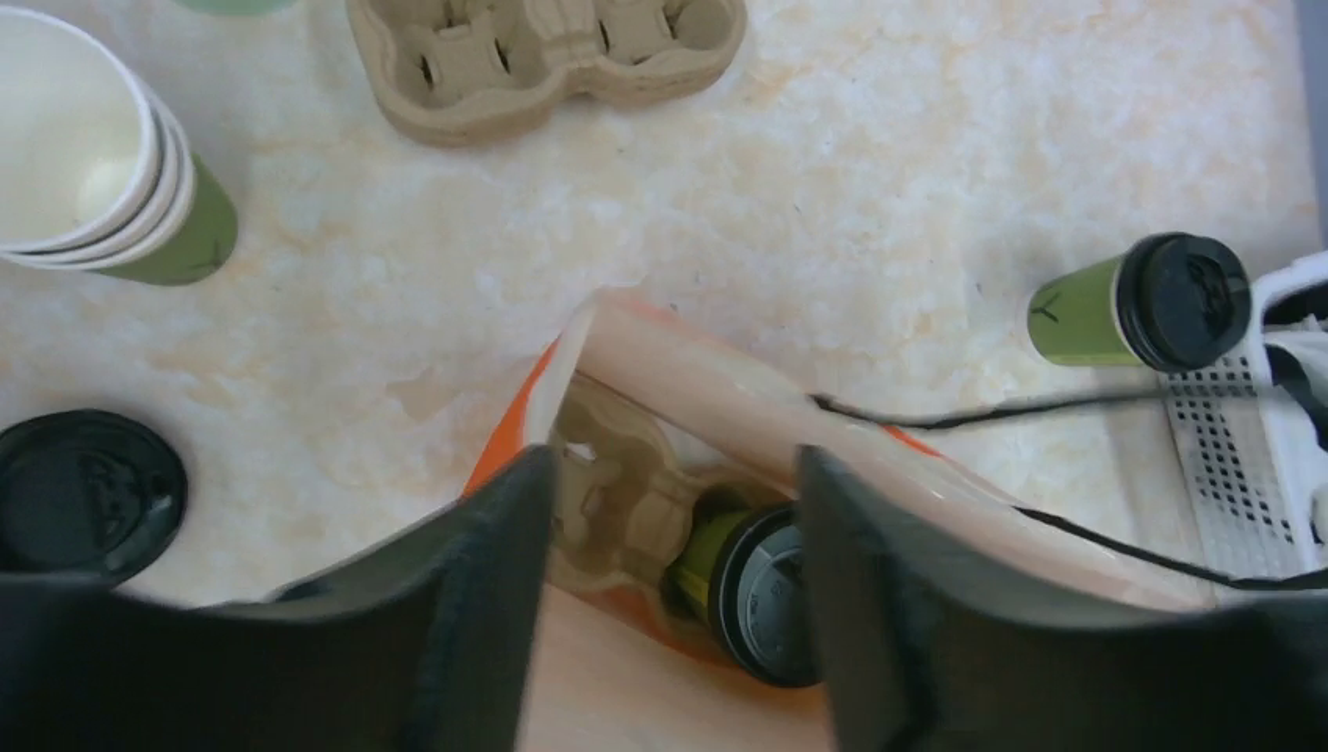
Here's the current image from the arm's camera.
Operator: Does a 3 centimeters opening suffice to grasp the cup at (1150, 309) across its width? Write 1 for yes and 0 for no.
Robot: 0
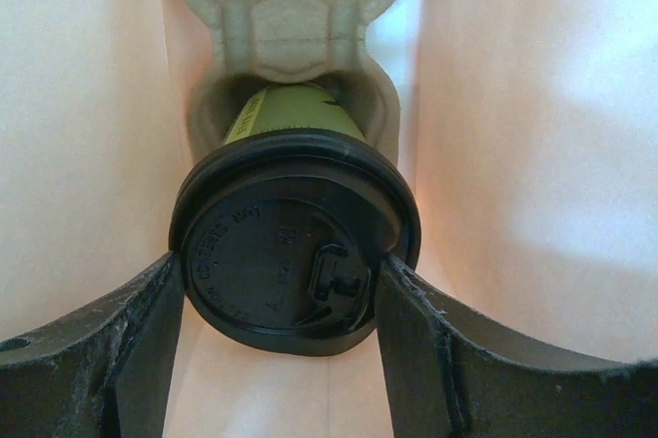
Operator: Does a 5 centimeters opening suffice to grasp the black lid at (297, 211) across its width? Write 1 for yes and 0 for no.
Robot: 0
